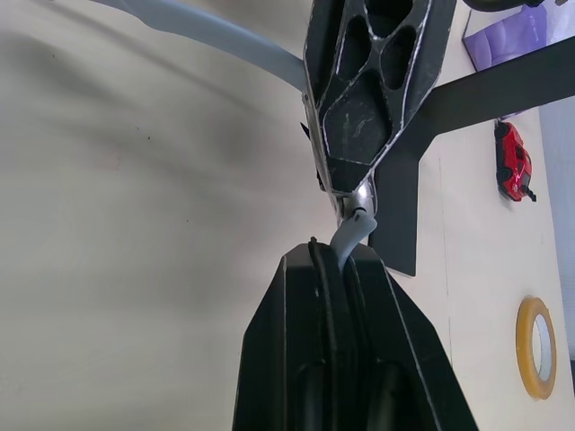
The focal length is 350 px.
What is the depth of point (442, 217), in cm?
30.0
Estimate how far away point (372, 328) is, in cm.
6.2
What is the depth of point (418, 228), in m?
0.269
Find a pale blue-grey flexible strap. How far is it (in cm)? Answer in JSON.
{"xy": [360, 224], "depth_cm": 7.4}
